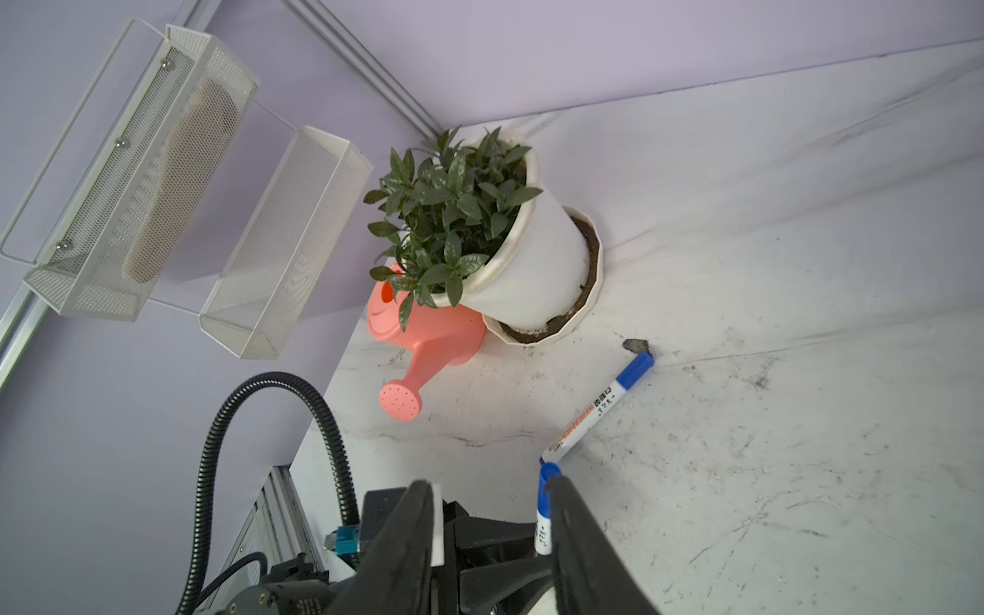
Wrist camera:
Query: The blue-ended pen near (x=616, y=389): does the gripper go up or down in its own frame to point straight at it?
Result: Down
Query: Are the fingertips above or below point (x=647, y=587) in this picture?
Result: Above
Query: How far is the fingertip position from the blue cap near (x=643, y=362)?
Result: Around 24.2 cm
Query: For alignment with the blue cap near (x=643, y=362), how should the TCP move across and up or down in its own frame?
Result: 13.4 cm to the right / 8.8 cm down
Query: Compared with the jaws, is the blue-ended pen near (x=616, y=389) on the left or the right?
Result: Right
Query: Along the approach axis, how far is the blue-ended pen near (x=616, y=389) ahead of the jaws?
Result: Around 17.6 cm
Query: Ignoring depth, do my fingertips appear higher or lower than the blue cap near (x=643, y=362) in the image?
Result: Lower
